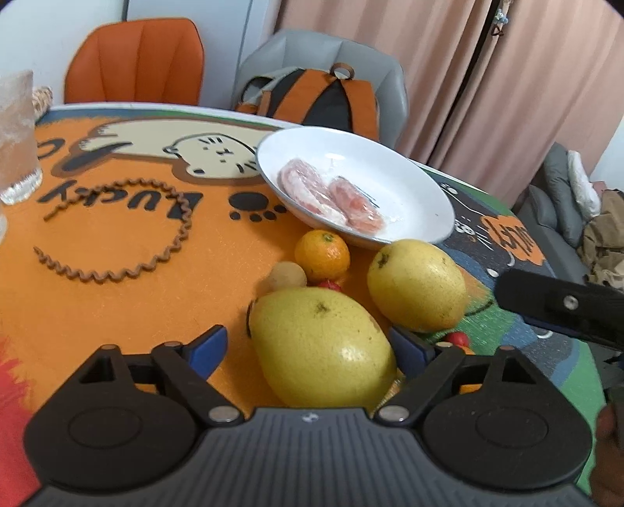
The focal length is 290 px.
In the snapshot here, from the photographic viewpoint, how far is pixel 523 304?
0.318 ft

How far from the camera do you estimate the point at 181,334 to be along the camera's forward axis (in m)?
0.160

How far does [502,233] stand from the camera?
376 millimetres

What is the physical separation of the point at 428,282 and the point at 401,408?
12.1cm

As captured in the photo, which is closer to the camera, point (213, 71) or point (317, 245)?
point (317, 245)

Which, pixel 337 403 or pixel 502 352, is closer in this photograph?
pixel 502 352

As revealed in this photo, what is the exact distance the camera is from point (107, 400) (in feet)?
0.179

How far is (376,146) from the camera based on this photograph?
346mm

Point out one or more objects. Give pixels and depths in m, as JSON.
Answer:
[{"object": "large yellow citrus fruit", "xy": [319, 346], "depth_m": 0.114}, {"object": "orange chair", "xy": [136, 58], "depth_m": 0.657}, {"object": "small brown fruit", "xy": [289, 277], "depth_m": 0.185}, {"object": "tangerine", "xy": [321, 254], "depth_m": 0.195}, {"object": "white plate", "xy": [390, 175], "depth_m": 0.338}, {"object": "backpack", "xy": [312, 98], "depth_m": 0.619}]

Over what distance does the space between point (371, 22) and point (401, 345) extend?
1.498m

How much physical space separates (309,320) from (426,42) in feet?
5.117

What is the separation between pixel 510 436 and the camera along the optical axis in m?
0.043

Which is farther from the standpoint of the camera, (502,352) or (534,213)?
(534,213)

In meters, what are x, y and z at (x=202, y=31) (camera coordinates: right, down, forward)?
(-0.365, -0.785, 0.716)

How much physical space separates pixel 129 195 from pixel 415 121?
153.0cm

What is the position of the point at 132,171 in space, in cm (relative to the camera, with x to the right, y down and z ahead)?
(-18.6, -9.3, 25.5)

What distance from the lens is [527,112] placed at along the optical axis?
119.6 centimetres

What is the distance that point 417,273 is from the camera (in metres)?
0.170
